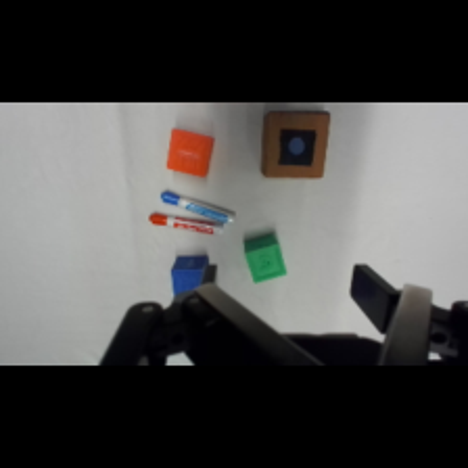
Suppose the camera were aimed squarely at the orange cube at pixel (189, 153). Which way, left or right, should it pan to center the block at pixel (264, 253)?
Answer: right
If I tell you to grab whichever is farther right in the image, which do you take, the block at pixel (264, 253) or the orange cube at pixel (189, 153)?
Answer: the block
